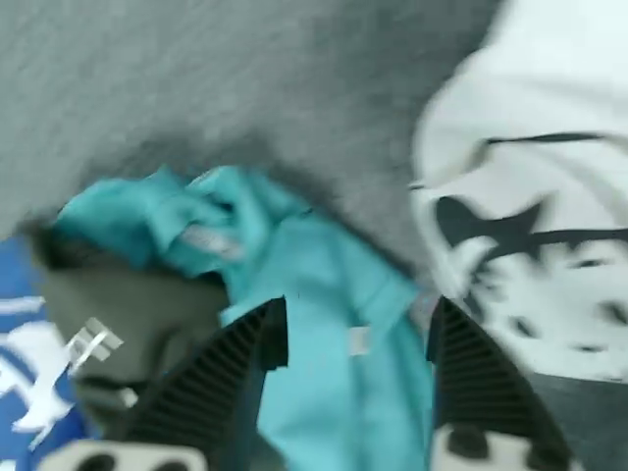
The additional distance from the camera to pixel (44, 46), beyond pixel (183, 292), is 60mm.
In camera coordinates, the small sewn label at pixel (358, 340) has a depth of 231mm.
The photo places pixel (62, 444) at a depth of 254mm.
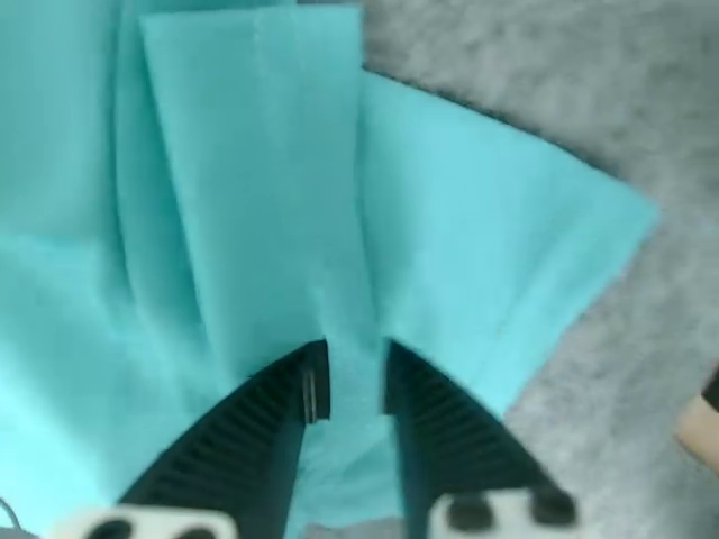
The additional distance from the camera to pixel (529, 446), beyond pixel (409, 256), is 44mm.
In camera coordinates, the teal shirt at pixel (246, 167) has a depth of 100mm.
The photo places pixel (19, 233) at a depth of 101mm.
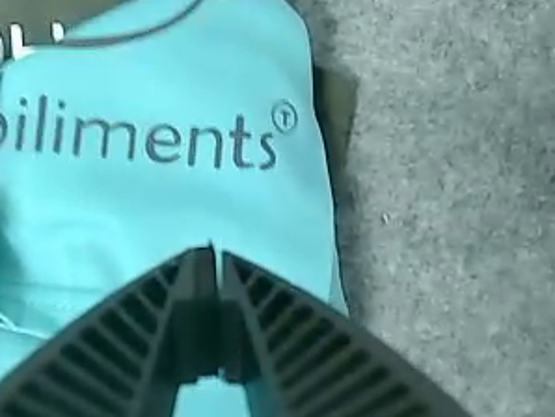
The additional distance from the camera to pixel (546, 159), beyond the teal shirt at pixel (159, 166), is 47mm.
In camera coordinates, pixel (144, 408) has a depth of 102mm.
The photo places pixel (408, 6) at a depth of 334mm.
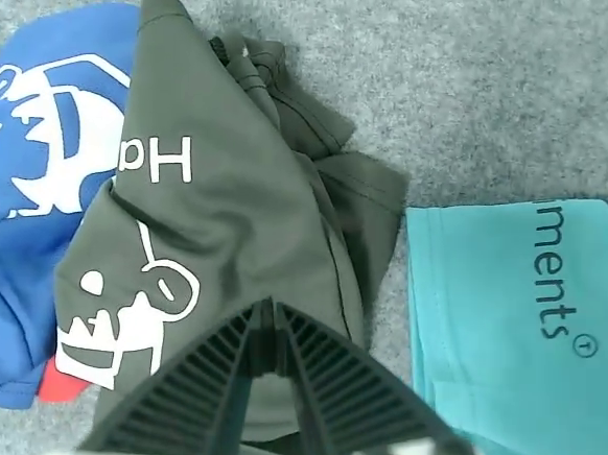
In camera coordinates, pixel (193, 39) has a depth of 198mm.
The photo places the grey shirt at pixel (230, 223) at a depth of 204mm.
